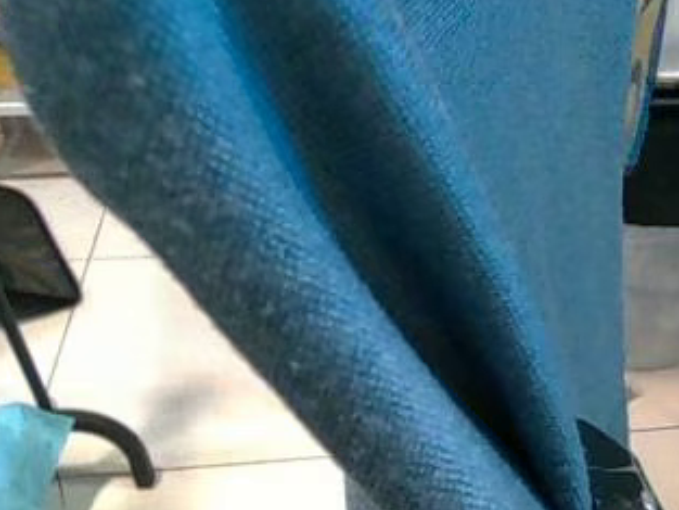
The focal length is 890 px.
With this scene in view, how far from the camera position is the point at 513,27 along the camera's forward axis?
96 millimetres

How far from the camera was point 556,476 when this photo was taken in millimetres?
69

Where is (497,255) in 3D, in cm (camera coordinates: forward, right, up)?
(6.5, 1.2, 0.0)

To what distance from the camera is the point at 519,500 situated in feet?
0.214

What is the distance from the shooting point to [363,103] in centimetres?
6.2

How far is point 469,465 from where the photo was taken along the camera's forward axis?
60mm

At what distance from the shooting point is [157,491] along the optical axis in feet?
4.176

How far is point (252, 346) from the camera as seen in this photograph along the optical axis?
2.34 inches

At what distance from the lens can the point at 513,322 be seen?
0.214 feet

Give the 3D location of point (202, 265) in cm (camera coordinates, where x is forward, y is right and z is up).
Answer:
(5.9, -0.9, -0.1)

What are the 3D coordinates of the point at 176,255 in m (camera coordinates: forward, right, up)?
(0.059, -0.010, 0.000)

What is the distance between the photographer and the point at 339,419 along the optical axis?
5.8cm
